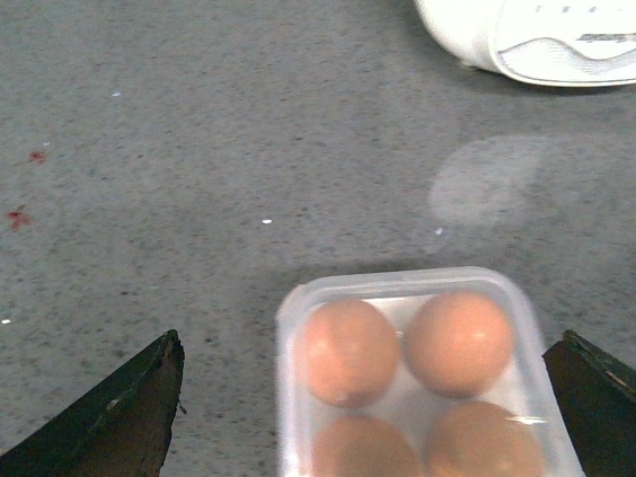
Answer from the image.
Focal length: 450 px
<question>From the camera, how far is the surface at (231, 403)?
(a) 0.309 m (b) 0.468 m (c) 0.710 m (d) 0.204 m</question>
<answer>d</answer>
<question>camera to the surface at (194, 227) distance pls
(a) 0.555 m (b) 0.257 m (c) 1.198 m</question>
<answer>b</answer>
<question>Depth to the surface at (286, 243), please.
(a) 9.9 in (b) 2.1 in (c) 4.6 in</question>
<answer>a</answer>
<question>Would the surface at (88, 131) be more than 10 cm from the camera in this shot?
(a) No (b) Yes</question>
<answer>b</answer>
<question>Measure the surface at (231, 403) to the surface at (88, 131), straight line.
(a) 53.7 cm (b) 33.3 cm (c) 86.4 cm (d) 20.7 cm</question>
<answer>d</answer>
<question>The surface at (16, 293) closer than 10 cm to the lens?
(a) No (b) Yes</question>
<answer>a</answer>
